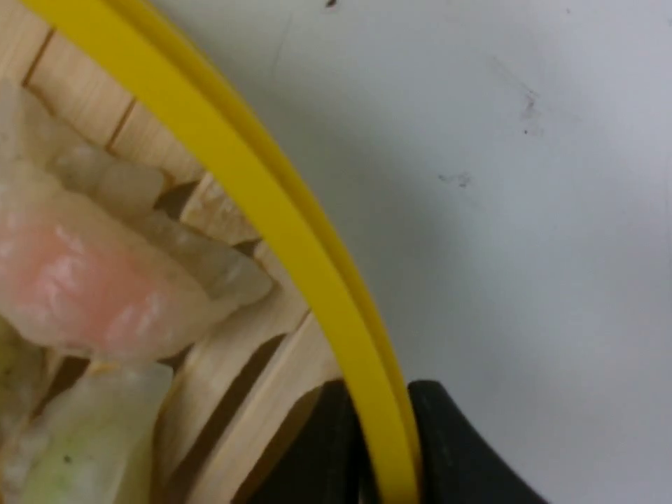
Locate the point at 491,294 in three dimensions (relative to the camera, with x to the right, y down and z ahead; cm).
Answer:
(3.8, 1.0, 15.5)

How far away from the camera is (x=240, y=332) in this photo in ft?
0.394

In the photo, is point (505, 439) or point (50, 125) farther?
point (505, 439)

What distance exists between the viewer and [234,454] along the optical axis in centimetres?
12.9

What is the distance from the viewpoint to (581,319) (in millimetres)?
163

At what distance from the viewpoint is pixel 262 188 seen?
0.250ft

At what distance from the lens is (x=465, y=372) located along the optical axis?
0.526 ft

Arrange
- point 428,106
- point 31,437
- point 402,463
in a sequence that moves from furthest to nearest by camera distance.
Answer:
point 428,106
point 31,437
point 402,463

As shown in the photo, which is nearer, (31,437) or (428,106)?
(31,437)

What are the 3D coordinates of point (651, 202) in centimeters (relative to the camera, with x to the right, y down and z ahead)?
(7.9, -1.2, 15.7)

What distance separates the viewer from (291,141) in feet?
0.443

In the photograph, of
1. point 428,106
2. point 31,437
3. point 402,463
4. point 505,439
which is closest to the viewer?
point 402,463

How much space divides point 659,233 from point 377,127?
0.080 metres

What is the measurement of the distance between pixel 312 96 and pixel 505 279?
6.4 cm

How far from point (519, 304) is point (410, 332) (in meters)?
0.029

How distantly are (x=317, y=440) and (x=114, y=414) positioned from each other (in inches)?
1.59

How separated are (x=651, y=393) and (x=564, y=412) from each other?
0.027 metres

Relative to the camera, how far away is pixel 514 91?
141 millimetres

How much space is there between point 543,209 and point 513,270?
1.6 cm

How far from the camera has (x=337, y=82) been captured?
132 mm

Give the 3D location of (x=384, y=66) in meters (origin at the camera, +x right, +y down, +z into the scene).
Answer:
(0.010, -0.039, 0.133)

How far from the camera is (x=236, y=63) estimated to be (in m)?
0.127
